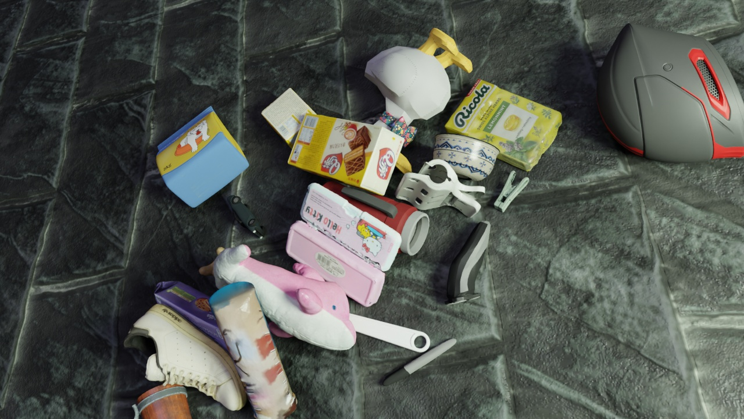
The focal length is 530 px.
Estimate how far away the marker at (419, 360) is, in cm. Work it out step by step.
Opposite edges: (383, 385), (456, 339)
Physical size across the view ≈ 13.9 cm
Size in pixels = √((456 - 383)² + (385 - 339)²) = 86 px
Distance from the camera = focal length · physical size / size in pixels = 530 · 13.9 / 86 = 85.7 cm
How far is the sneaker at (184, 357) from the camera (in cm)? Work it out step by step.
Opposite edges: (134, 324), (243, 407)
Physical size across the view ≈ 23.0 cm
Size in pixels = √((243 - 134)² + (407 - 324)²) = 137 px
Distance from the camera = focal length · physical size / size in pixels = 530 · 23.0 / 137 = 89.0 cm
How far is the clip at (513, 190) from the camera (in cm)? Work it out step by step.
Opposite edges: (515, 170), (495, 208)
Physical size across the view ≈ 7.4 cm
Size in pixels = √((515 - 495)² + (208 - 170)²) = 43 px
Distance from the camera = focal length · physical size / size in pixels = 530 · 7.4 / 43 = 91.2 cm
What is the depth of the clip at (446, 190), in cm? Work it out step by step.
Opposite edges: (404, 173), (479, 210)
Physical size across the view ≈ 14.5 cm
Size in pixels = √((479 - 404)² + (210 - 173)²) = 84 px
Distance from the camera = focal length · physical size / size in pixels = 530 · 14.5 / 84 = 91.5 cm
